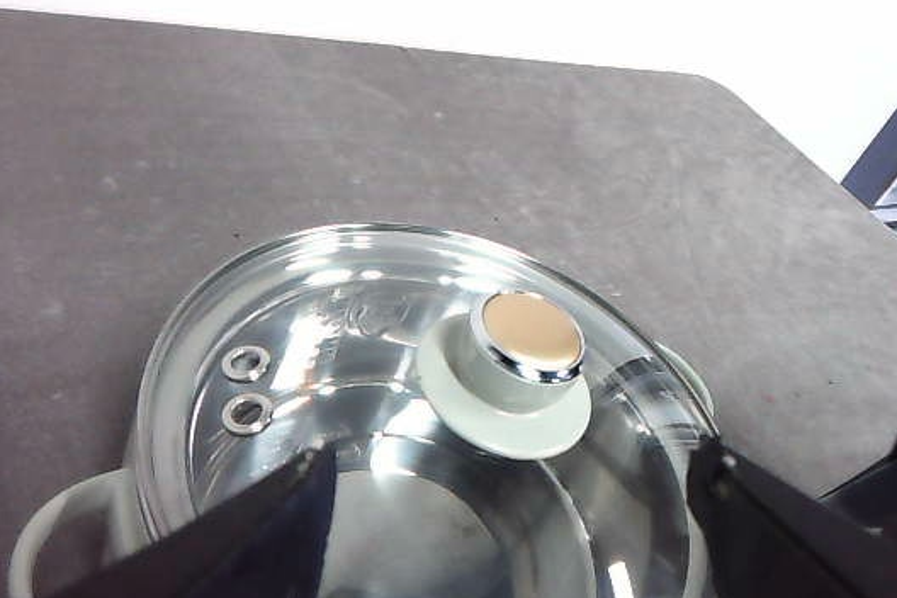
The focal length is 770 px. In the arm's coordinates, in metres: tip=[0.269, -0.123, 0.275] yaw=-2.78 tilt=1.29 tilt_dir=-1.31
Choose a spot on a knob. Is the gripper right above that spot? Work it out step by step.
Knob: at (520, 349)
Where the gripper would land: below the image
Error right in the image: about 0.023 m
Error up in the image: about 0.107 m
Image right, in the arm's axes = (cos(yaw), sin(yaw)) = (cos(-2.78), sin(-2.78)) = (-0.935, -0.354)
Image up, in the arm's axes = (-sin(yaw), cos(yaw)) = (0.354, -0.935)
Move = error right * image right + error up * image up = 0.023 * (-0.935, -0.354) + 0.107 * (0.354, -0.935) = (0.016, -0.108) m
New position = tip + move = (0.269, -0.123) + (0.016, -0.108) = (0.285, -0.231) m
Length of the move = sqrt(0.016^2 + (-0.108)^2) = 0.109 m
Lined up (within 0.02 m)? 0.109 >= 0.02, so no
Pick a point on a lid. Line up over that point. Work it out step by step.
Lid: at (420, 462)
Where the gripper would land: below the image
Error right in the image: about 0.025 m
Error up in the image: about 0.185 m
Image right, in the arm's axes = (cos(yaw), sin(yaw)) = (cos(-2.78), sin(-2.78)) = (-0.935, -0.354)
Image up, in the arm's axes = (-sin(yaw), cos(yaw)) = (0.354, -0.935)
Move = error right * image right + error up * image up = 0.025 * (-0.935, -0.354) + 0.185 * (0.354, -0.935) = (0.042, -0.182) m
New position = tip + move = (0.269, -0.123) + (0.042, -0.182) = (0.311, -0.305) m
Length of the move = sqrt(0.042^2 + (-0.182)^2) = 0.187 m
Lined up to begin with (within 0.02 m)? 0.187 >= 0.02, so no
